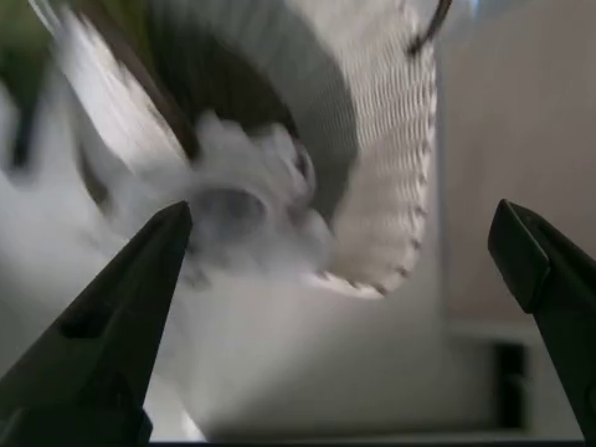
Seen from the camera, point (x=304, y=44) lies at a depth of 21 in.
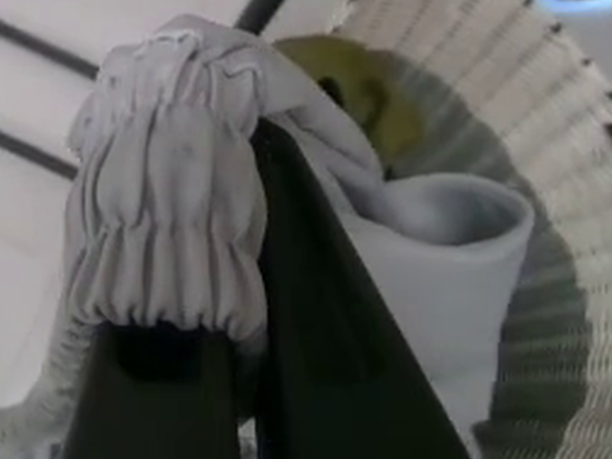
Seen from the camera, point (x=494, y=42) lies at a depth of 30 in.
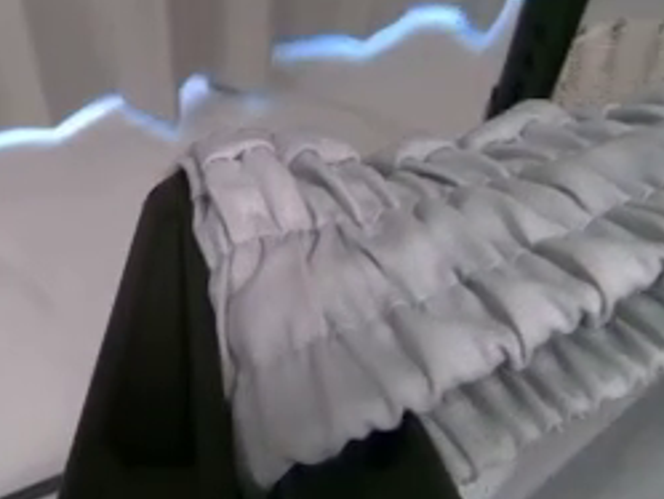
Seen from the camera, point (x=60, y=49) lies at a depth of 49 in.
